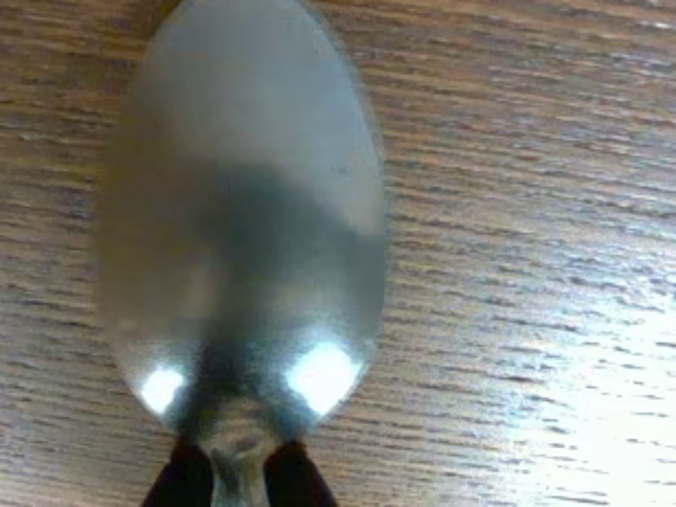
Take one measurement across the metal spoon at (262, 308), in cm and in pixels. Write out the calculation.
True size ≈ 3.1 cm
Opposite edges: (102, 308), (380, 308)
Size in pixels = 380 − 102 = 278 px
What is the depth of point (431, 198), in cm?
7.7
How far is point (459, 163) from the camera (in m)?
0.075
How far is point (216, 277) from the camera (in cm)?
7.4
